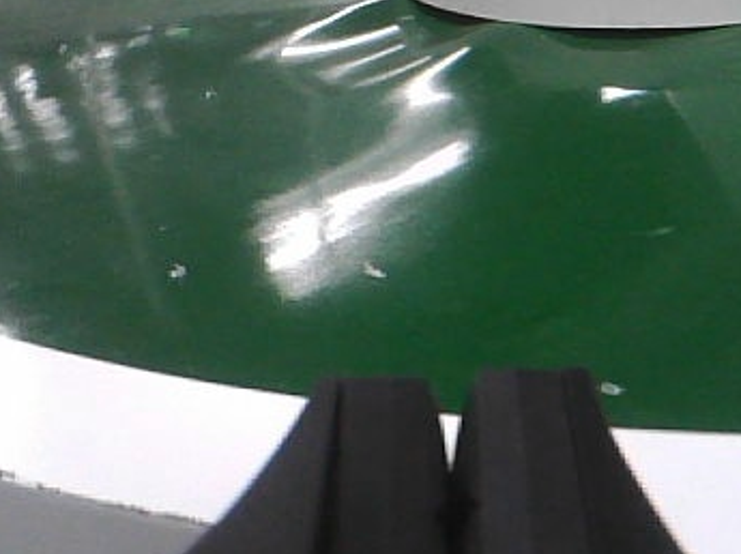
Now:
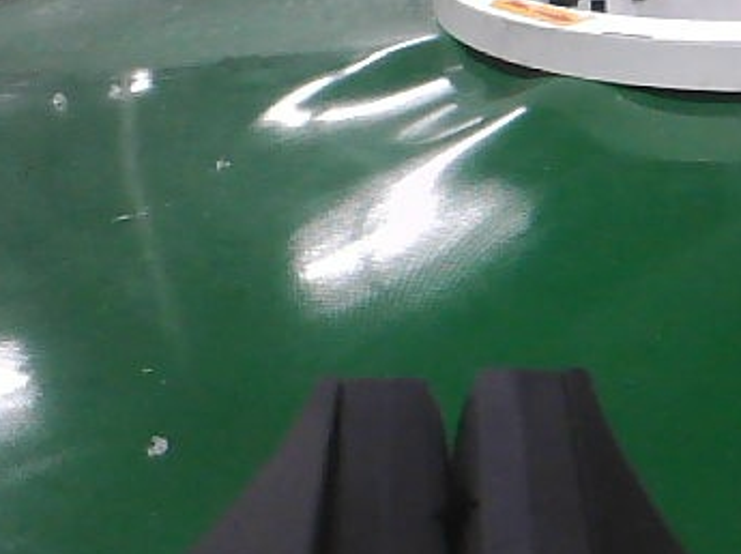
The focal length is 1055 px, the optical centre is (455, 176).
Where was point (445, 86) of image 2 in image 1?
[395, 31]
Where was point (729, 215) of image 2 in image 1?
[621, 116]
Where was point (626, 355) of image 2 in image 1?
[531, 206]
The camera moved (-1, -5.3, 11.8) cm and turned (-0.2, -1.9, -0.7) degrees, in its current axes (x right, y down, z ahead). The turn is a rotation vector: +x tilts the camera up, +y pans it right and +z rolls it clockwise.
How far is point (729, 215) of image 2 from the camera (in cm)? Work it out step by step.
In image 1: (621, 116)
Lens distortion: small
With the camera's turn undone = (621, 116) rotated by (0.2, 1.9, 0.7) degrees = (658, 114)
Disparity in y = 114 − 215 = -101 px
Pixels from centre = 114 − 176 = -62 px
Depth = (focal length × move down − pixels from centre × move ahead) / disparity = (1055 × (-5.3) − (-62) × 11.8) / (-101) = (-5591.5 − (-731.6)) / (-101) = -4859.9 / (-101) = 48.1 cm
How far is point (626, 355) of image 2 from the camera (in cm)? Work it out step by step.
In image 1: (531, 206)
Lens distortion: small
With the camera's turn undone = (531, 206) rotated by (0.2, 1.9, 0.7) degrees = (566, 204)
Disparity in y = 204 − 355 = -151 px
Pixels from centre = 204 − 176 = 28 px
Depth = (focal length × move down − pixels from centre × move ahead) / disparity = (1055 × (-5.3) − 28 × 11.8) / (-151) = (-5591.5 − 330.4) / (-151) = -5921.9 / (-151) = 39.2 cm
